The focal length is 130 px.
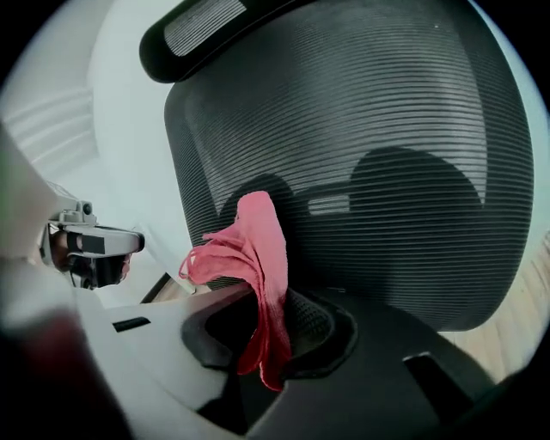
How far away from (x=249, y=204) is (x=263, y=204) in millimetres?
11

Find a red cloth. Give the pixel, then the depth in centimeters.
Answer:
(253, 259), 9.6 centimeters

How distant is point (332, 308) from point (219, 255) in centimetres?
9.7

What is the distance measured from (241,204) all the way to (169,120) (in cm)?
28.0

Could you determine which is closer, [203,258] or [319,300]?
[319,300]

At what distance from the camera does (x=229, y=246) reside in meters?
0.110

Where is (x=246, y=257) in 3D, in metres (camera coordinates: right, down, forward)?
(-0.024, 0.032, 0.102)

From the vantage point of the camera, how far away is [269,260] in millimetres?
92

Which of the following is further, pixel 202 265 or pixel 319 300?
pixel 202 265

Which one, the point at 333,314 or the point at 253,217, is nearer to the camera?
the point at 333,314

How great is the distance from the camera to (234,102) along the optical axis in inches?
4.35

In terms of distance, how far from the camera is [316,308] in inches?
2.47

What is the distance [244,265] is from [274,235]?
0.037 meters

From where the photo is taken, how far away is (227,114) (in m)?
0.119

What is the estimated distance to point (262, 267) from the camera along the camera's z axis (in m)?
0.090

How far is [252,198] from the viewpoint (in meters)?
0.104

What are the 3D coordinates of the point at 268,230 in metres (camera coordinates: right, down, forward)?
(-0.005, 0.010, 0.098)

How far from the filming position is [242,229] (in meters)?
0.106
